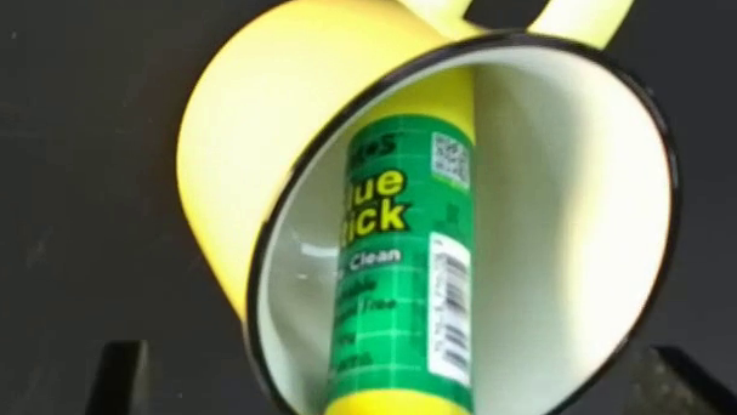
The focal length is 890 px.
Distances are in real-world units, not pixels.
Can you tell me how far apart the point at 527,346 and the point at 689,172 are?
0.130 metres

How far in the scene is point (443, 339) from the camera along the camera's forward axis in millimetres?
176

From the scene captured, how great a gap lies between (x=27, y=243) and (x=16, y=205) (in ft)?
0.037

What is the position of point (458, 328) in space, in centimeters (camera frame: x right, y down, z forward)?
(1.7, 2.4, 18.0)

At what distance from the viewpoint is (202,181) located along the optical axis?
21.3cm

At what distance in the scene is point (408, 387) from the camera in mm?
168

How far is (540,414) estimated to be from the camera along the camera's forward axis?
0.203 m

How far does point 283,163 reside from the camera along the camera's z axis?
0.556ft

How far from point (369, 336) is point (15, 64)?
0.363 feet

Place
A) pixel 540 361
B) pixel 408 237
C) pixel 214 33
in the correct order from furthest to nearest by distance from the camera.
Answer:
pixel 214 33 → pixel 540 361 → pixel 408 237

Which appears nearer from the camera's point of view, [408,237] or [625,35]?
[408,237]

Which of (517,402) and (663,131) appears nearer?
(663,131)

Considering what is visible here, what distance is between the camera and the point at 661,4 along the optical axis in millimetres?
282

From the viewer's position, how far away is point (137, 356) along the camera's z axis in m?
0.145

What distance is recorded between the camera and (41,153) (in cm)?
22.0

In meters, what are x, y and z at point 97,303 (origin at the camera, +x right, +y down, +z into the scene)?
(-0.076, 0.027, 0.241)

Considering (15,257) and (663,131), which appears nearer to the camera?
(663,131)

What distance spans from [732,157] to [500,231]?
0.133 meters

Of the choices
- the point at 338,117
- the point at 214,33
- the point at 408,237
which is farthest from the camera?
the point at 214,33

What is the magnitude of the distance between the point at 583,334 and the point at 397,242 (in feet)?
0.166

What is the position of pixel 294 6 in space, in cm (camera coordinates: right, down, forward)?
(-1.9, -5.0, 22.5)

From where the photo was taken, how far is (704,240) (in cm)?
32.7
